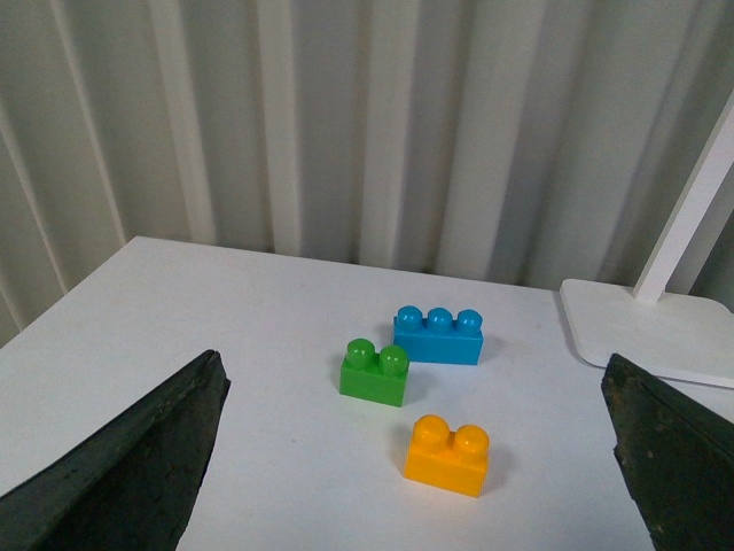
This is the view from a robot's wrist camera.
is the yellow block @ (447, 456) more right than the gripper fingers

Yes

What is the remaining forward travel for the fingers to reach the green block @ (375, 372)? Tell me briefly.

The green block @ (375, 372) is 25.6 cm ahead.

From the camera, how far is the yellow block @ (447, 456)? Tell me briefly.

Roughly 36.1 cm from the viewpoint.

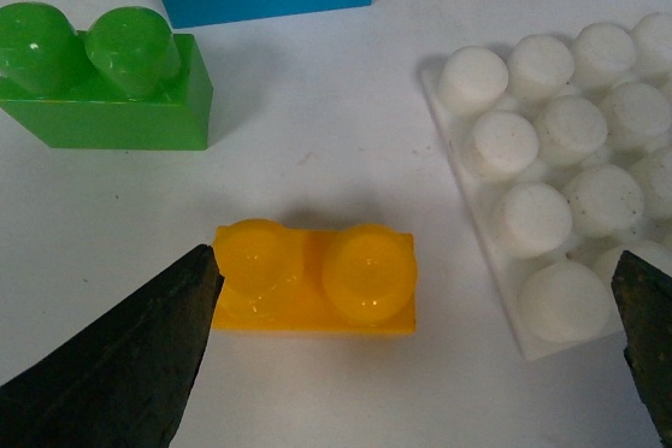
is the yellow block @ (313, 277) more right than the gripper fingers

No

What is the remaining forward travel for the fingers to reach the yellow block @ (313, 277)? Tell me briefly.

The yellow block @ (313, 277) is 2.7 cm ahead.

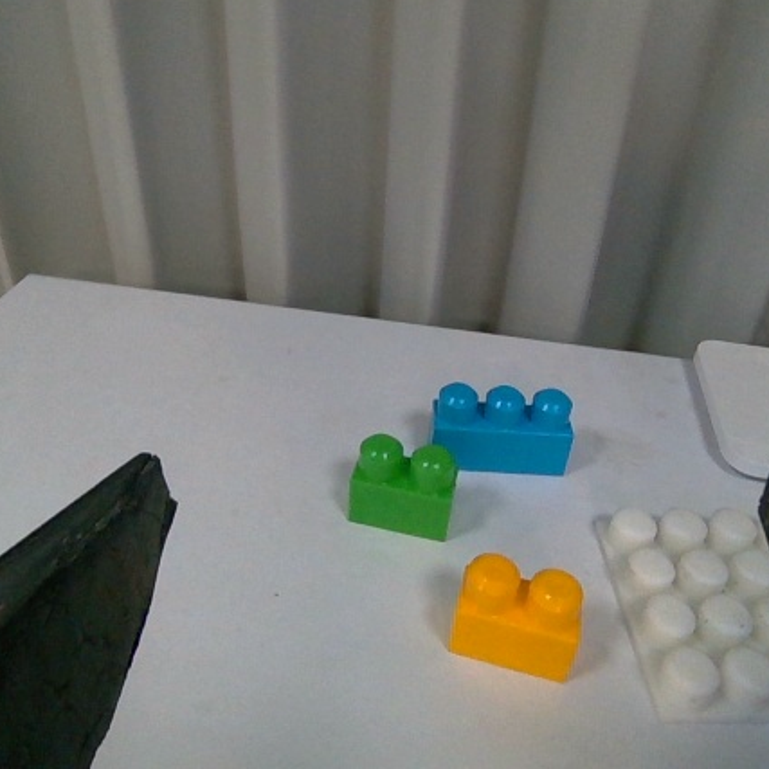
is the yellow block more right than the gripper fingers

Yes

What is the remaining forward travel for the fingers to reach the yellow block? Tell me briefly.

The yellow block is 16.7 cm ahead.

